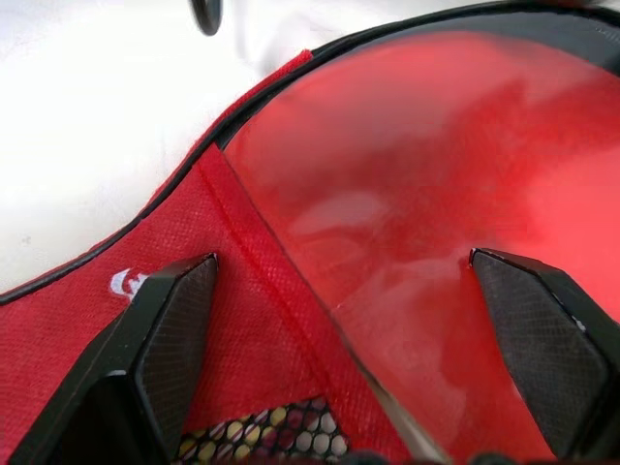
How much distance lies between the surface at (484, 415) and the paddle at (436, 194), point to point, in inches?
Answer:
Around 2.4 inches.
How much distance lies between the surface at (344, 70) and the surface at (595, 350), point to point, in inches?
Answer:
Around 4.1 inches.
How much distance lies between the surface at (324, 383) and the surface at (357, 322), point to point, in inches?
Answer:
Around 0.7 inches.
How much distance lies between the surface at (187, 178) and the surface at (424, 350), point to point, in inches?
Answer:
Around 3.3 inches.
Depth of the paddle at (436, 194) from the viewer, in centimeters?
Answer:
It's roughly 11.4 centimeters from the lens.
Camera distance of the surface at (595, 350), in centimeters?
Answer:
About 6.1 centimeters from the camera.
